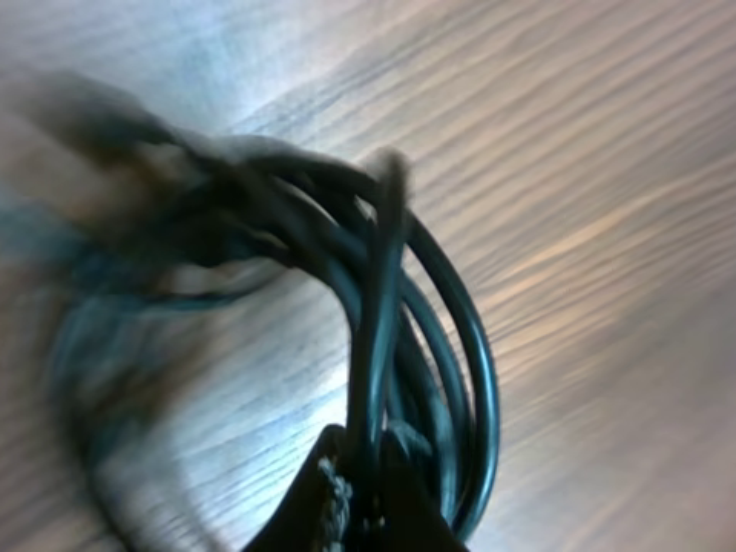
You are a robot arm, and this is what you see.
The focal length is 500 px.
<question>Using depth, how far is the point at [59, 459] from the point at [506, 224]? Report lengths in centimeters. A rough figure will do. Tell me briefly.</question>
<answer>The distance is about 19 centimeters.</answer>
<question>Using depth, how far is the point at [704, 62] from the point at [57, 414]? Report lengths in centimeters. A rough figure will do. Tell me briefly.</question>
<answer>The distance is about 32 centimeters.</answer>
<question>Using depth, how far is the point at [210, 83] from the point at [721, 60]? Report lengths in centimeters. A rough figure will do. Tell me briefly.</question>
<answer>The distance is about 25 centimeters.</answer>
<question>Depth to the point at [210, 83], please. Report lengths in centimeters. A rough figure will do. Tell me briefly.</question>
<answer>About 16 centimeters from the camera.</answer>
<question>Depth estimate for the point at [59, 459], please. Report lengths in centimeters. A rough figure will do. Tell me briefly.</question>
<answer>Depth: 17 centimeters.</answer>
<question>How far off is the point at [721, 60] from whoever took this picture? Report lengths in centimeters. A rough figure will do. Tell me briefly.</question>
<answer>I'd estimate 24 centimeters.</answer>
